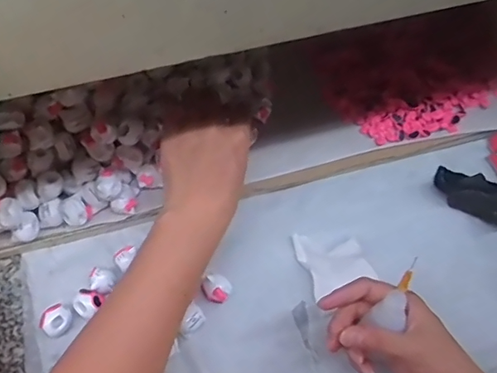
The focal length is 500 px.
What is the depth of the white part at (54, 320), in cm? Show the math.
Edges: (44, 332), (68, 308)
True span ≈ 2.8 cm
Span in the image = √((68 − 44)² + (332 − 308)²) = 34 px
Distance from the camera = focal length × true span / span in the image = 500 × 2.8 / 34 = 41.2 cm
